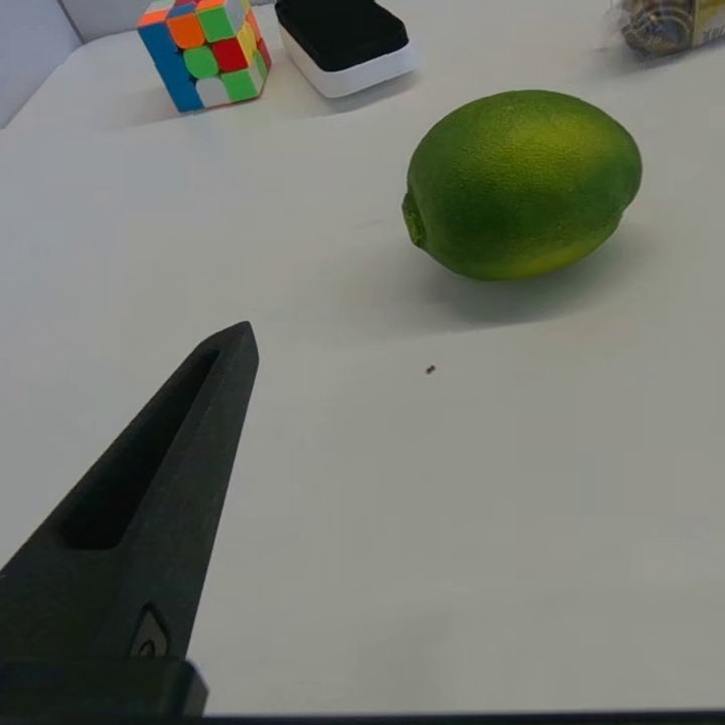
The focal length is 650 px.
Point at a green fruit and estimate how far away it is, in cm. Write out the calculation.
Position in the image: (525, 183)
Edge pixels: (406, 185), (639, 185)
Span in pixels = 639 - 406 = 233 px
Real span ≈ 8.4 cm
Depth = focal length * real span / span in pixels = 650 * 8.4 / 233 = 23.4 cm
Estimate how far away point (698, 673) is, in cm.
15.5
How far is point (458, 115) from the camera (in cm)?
22.4
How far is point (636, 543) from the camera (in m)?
0.179
